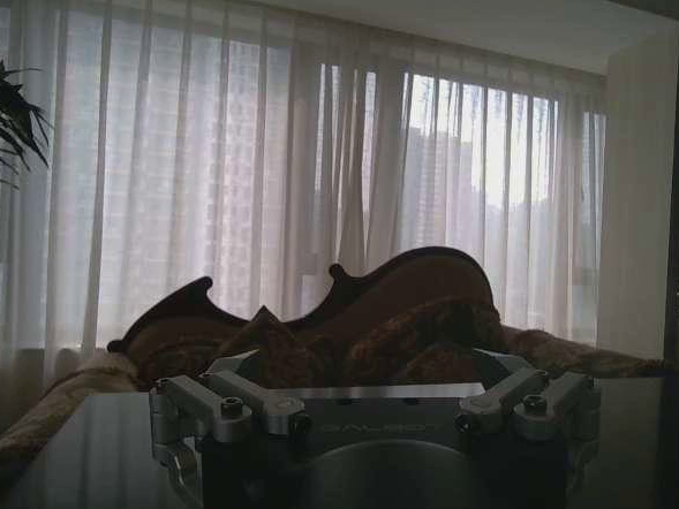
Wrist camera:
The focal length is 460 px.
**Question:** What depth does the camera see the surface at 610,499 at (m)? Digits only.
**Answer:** 0.39

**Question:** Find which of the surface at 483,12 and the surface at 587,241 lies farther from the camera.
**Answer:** surface at 587,241

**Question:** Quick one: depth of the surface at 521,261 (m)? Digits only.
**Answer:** 2.97

